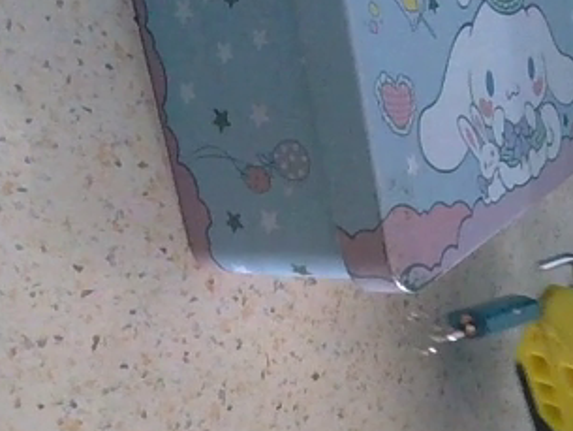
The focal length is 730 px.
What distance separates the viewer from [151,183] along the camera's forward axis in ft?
0.726

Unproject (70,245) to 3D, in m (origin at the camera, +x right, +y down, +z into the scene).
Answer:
(-0.059, 0.008, 0.198)

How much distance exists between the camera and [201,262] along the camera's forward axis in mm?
234

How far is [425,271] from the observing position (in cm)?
19.7

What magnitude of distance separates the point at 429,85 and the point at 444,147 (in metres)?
0.018

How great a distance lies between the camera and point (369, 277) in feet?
0.627

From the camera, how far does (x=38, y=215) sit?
0.627ft

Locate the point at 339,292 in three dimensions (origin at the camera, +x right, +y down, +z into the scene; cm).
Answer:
(2.1, 3.1, 29.4)

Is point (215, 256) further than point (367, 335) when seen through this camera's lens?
No

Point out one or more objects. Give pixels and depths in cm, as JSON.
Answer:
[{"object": "hook", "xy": [562, 262], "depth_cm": 48.7}]

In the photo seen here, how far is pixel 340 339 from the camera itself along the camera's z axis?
11.60 inches

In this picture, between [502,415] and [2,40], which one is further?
[502,415]

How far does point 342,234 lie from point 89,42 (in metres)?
0.089

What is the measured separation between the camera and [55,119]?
0.196 metres

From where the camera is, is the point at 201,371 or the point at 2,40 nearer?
the point at 2,40

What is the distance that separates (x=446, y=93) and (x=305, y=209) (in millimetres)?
52

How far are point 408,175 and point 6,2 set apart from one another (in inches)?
4.41

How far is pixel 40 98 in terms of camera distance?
0.192 meters
